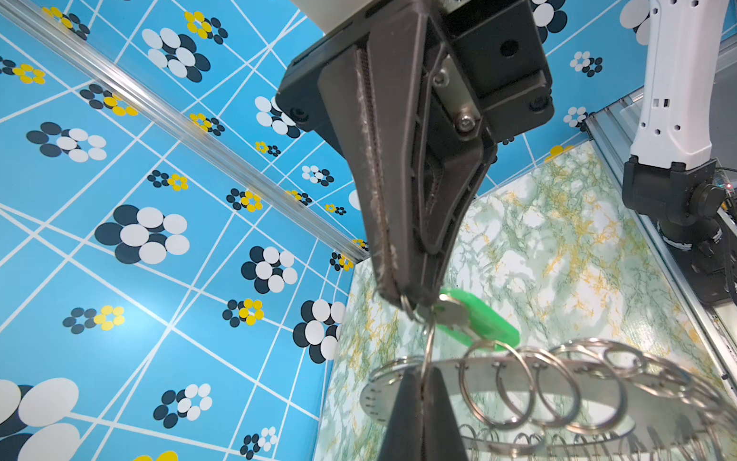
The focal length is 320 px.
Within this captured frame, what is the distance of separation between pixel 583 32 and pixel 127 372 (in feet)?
3.10

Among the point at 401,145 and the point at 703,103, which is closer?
the point at 401,145

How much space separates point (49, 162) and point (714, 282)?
3.284 feet

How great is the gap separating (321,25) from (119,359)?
0.65 m

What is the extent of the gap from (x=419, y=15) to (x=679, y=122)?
35.4cm

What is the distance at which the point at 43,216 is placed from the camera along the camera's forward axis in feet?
1.92

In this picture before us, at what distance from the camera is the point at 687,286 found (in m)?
0.36

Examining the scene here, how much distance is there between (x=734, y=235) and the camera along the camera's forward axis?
0.33 m

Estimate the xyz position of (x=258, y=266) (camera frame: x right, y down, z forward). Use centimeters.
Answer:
(-25.2, 7.4, 81.2)

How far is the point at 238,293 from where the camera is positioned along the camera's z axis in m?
0.76

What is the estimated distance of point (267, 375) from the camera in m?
0.73

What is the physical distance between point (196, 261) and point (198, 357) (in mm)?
174

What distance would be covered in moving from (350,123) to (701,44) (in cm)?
36.8

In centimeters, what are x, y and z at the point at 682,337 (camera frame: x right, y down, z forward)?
(38.2, 12.3, 34.6)

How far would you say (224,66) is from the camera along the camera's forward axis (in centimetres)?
67.8

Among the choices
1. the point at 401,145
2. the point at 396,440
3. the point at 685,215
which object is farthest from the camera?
the point at 685,215

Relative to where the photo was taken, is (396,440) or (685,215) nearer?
(396,440)

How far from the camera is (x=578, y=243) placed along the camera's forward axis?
1.647 feet

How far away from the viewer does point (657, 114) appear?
0.952 ft

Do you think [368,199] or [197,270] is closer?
[368,199]

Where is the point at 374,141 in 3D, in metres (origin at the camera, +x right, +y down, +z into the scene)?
(0.003, -0.026, 0.097)

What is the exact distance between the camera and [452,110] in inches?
4.59

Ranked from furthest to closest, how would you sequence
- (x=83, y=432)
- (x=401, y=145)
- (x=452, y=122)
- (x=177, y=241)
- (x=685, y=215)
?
1. (x=177, y=241)
2. (x=83, y=432)
3. (x=685, y=215)
4. (x=452, y=122)
5. (x=401, y=145)
